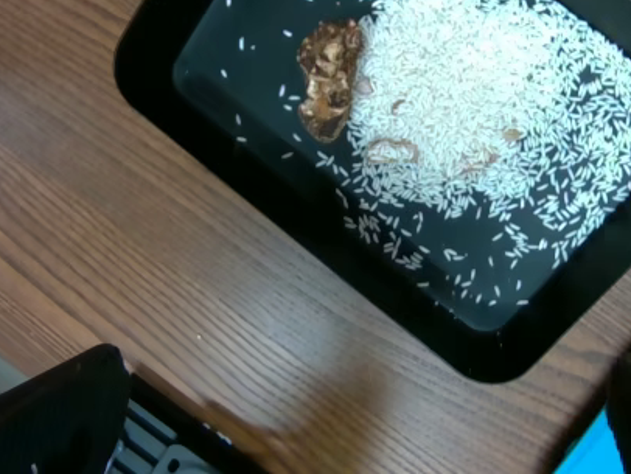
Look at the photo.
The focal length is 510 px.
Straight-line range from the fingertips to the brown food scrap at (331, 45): 7.6 in.
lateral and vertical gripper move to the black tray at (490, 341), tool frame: 2.7 in right, 5.1 in down.
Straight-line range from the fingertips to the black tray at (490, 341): 8.3 in.
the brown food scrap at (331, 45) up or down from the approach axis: Up.
